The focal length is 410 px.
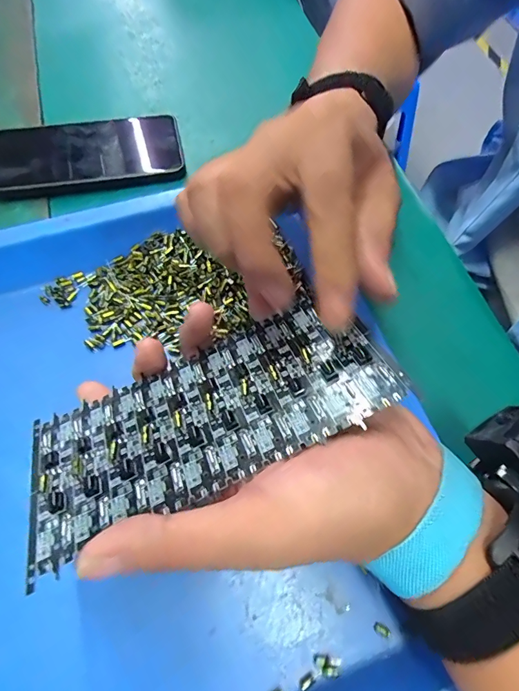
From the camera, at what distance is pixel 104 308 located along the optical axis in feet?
0.96

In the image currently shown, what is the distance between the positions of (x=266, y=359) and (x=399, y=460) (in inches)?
2.91

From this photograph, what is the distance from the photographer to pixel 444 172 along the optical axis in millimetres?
428

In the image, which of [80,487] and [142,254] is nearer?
[80,487]

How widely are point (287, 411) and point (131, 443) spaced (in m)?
0.07

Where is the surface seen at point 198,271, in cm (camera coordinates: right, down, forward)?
(-4.5, -5.4, 29.8)

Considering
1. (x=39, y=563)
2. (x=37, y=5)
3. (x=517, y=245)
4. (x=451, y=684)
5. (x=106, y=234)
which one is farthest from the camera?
(x=37, y=5)

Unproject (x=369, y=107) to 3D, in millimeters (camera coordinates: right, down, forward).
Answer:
(71, -153, 264)

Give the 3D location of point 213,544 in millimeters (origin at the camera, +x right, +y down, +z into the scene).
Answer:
(-16, 67, 136)

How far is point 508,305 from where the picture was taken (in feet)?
1.10

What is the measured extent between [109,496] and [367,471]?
0.10 meters

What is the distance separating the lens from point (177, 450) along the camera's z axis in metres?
0.17

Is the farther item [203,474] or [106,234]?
[106,234]

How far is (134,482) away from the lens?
169mm

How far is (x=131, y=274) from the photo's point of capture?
0.30 metres

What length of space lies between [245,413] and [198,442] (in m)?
0.02

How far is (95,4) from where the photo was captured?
505 mm

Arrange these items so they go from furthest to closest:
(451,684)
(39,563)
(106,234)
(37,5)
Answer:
1. (37,5)
2. (106,234)
3. (451,684)
4. (39,563)

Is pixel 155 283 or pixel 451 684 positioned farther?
pixel 155 283

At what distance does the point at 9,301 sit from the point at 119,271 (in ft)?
0.28

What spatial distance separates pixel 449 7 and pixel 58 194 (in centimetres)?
33.7

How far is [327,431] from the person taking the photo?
161mm

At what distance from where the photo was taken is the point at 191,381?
19.8 cm
